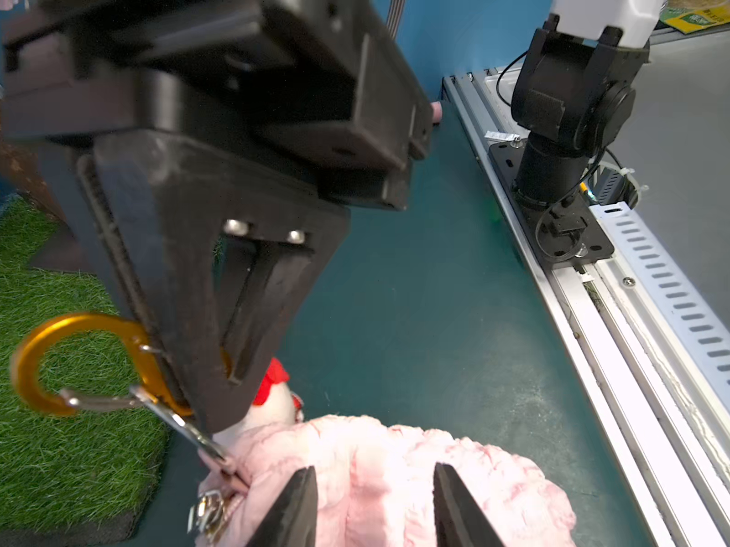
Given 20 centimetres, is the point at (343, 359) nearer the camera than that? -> no
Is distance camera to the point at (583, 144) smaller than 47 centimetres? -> yes
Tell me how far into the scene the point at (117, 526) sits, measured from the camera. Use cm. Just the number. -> 21.9
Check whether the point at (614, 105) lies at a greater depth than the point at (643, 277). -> no
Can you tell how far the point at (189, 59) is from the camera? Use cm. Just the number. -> 6.0
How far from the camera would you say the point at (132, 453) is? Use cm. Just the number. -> 24.6
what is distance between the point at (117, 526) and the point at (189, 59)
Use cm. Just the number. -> 30.3
